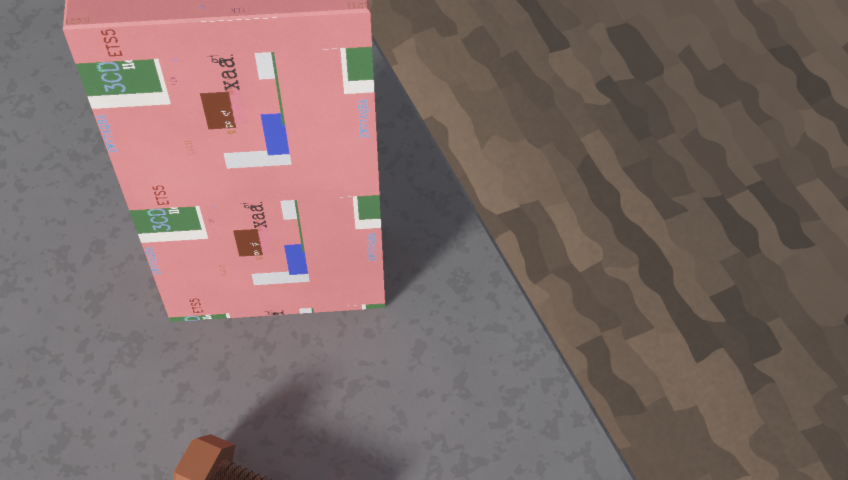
camera depth of point (476, 349): 50.3 cm.
camera depth of the box located at (241, 148): 41.0 cm.
camera depth of point (832, 47): 153.6 cm.
camera depth of point (209, 436): 46.7 cm.
camera depth of point (331, 429): 48.6 cm.
